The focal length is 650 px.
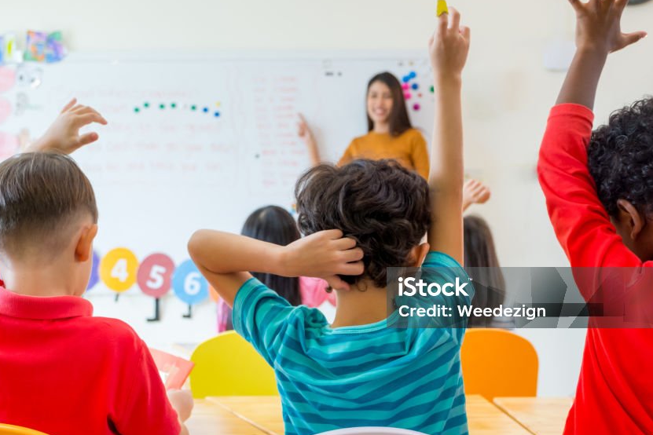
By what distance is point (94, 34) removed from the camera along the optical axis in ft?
10.4

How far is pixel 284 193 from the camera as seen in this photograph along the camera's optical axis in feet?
10.4

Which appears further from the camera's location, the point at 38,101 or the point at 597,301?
the point at 38,101

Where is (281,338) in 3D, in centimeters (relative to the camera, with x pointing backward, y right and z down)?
(-99, -7, 18)

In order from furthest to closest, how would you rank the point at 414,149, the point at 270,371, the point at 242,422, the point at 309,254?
the point at 414,149 → the point at 270,371 → the point at 242,422 → the point at 309,254

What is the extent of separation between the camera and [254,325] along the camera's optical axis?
1.03 meters

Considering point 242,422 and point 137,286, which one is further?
point 137,286

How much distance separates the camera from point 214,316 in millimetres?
3176

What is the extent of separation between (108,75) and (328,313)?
1589 mm

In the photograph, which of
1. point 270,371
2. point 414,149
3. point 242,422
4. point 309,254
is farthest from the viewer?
point 414,149

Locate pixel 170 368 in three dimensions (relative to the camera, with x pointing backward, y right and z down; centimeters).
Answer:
(-136, -33, 32)

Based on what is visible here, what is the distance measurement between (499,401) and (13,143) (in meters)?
2.62

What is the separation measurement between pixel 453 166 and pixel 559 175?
0.56 feet

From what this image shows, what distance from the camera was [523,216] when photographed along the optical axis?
3191mm

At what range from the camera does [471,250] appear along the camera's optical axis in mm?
2541

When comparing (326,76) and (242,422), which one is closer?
(242,422)

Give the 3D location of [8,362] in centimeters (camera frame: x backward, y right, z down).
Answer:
(-94, -46, 21)

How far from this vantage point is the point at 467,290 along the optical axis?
104 centimetres

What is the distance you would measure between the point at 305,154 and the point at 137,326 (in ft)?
3.85

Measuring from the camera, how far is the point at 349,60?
3.14m

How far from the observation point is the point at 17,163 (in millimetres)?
1024

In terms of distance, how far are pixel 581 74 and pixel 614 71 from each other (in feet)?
7.43

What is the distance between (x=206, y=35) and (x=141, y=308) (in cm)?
138
